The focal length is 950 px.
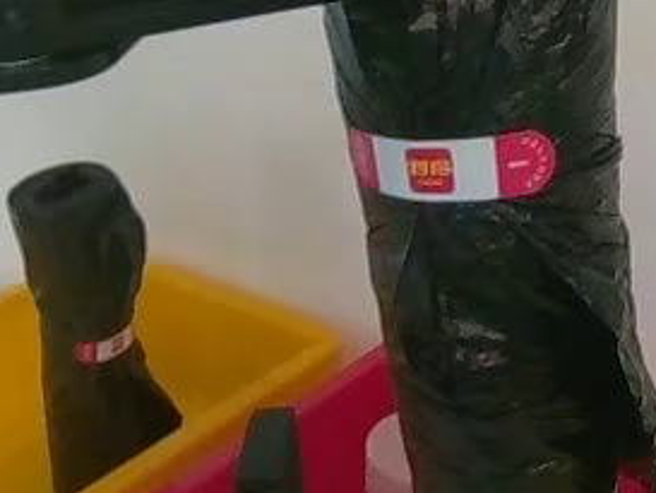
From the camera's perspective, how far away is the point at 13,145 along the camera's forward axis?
61.1cm

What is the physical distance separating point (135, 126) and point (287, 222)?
10.9 centimetres

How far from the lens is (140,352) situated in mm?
451

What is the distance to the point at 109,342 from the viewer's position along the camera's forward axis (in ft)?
1.41

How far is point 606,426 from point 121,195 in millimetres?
284

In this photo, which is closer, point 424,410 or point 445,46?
point 445,46

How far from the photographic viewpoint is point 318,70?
451 mm

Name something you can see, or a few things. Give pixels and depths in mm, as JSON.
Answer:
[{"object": "garbage bag", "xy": [481, 275], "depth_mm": 144}]

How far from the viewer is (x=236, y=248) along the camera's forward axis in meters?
0.53

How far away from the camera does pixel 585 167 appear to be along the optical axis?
0.14 m

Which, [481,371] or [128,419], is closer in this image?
[481,371]

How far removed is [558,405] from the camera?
16.3 cm

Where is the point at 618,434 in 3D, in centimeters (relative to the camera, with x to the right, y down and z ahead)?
(5.2, 3.4, 16.6)

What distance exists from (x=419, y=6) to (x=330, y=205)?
350 millimetres

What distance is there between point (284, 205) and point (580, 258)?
14.00 inches

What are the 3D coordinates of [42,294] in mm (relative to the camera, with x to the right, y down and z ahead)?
(-118, 20, 416)

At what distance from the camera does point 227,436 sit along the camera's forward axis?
41.1 centimetres

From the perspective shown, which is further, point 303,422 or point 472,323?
point 303,422
